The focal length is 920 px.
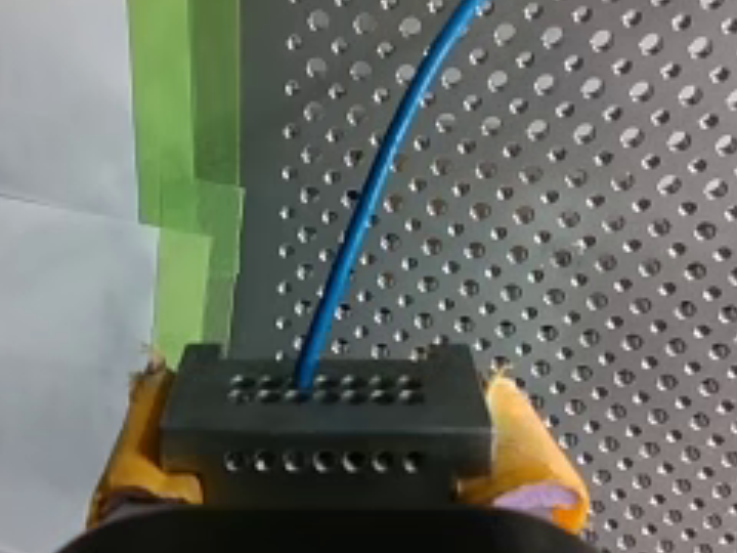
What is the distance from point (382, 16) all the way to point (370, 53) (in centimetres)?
1.6

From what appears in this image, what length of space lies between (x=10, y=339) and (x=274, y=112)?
198mm

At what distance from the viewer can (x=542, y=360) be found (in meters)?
0.46

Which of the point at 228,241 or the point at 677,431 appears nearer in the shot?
the point at 228,241

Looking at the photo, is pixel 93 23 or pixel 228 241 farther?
pixel 228 241

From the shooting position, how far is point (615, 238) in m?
0.43

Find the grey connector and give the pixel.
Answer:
(327, 422)

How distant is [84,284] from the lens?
0.47 meters

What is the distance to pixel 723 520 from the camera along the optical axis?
19.56 inches

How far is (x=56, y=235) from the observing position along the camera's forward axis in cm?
45.5

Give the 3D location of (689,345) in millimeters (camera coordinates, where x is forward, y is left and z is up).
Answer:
(455, -153, -33)

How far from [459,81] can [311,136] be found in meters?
0.07

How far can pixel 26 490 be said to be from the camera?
53.3cm

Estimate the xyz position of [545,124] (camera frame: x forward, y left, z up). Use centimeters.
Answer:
(41.7, -7.8, 6.7)

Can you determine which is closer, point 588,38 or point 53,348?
point 588,38

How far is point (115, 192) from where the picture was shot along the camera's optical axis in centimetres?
44.1

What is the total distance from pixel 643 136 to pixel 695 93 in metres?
0.03

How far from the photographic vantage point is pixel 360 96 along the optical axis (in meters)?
0.41
